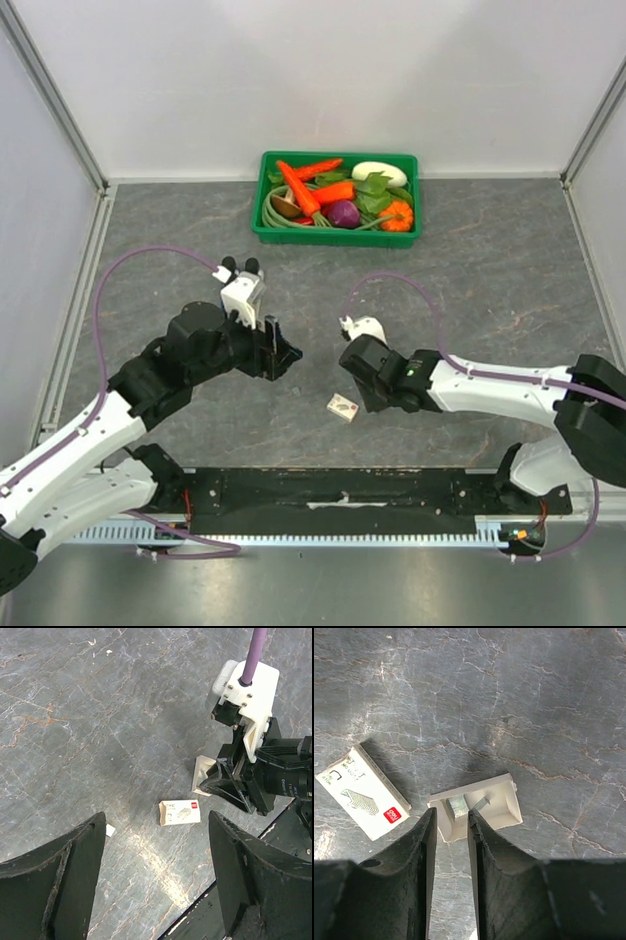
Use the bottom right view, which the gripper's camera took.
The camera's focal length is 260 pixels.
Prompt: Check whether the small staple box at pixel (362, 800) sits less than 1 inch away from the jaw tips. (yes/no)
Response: No.

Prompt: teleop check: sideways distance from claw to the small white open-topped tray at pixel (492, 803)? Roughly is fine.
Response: Maybe 1 inch to the right.

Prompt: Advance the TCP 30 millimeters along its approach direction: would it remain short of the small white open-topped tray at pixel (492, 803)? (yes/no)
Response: No.

